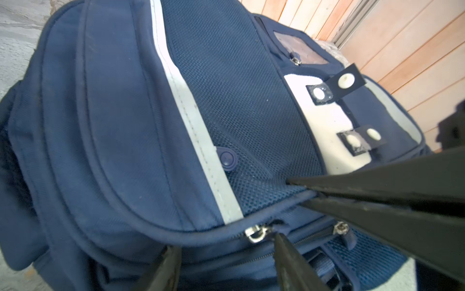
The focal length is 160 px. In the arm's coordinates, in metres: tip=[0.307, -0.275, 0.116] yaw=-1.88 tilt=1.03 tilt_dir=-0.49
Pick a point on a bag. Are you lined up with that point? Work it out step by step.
Bag: pixel (154, 81)
Going straight down, the gripper lands at: (226, 243)
Error right in the picture ≈ -0.054 m
Error up in the picture ≈ 0.084 m
Picture right, in the arm's axes = (cos(yaw), sin(yaw)) = (cos(-1.88), sin(-1.88)) = (-0.304, -0.953)
Picture up, in the arm's axes = (-sin(yaw), cos(yaw)) = (0.953, -0.304)
Move = error right × picture right + error up × picture up = -0.054 × (-0.304, -0.953) + 0.084 × (0.953, -0.304) = (0.096, 0.026) m
Goal = tip + move = (0.307, -0.275) + (0.096, 0.026) = (0.403, -0.249) m
Length of the move = √(0.096² + 0.026²) = 0.099 m
Lined up (within 0.02 m)? 0.099 ≥ 0.02, so no
